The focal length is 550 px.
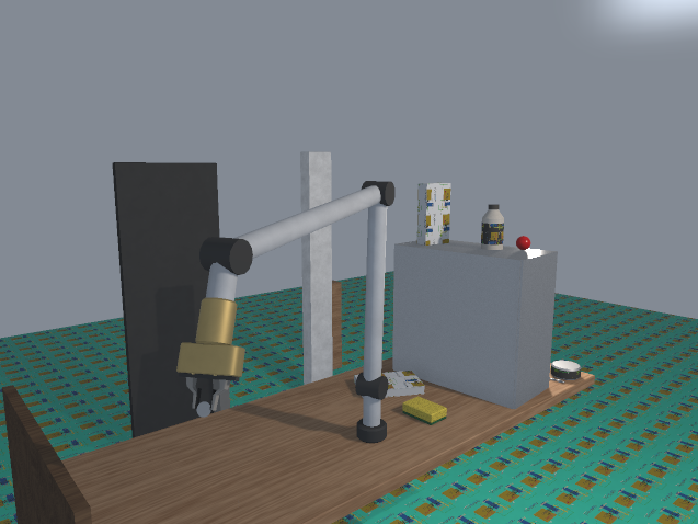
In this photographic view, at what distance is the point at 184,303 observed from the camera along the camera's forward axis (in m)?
2.838

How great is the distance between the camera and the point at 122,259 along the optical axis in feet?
8.544

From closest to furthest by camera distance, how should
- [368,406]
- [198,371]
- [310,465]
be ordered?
[198,371], [310,465], [368,406]

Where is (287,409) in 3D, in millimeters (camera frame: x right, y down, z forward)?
(-161, 386, 1437)

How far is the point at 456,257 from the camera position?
1500 millimetres

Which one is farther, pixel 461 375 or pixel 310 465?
pixel 461 375

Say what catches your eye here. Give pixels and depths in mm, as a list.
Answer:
- box (433, 213): 1625 mm
- sponge (424, 410): 1364 mm
- bottle (492, 229): 1528 mm
- can (565, 369): 1624 mm

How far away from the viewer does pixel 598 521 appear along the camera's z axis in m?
2.269

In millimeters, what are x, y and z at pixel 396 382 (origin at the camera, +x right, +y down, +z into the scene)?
(134, 341, 1558)

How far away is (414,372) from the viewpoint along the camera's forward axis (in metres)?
1.653

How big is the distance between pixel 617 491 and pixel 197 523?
2.184m

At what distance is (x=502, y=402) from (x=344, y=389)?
434 mm

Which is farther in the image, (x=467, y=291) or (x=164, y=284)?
(x=164, y=284)

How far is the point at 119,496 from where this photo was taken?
3.476ft

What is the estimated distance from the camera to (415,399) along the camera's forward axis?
1.428 metres

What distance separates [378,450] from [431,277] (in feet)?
1.747

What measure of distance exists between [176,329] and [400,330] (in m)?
1.565

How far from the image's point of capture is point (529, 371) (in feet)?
4.830
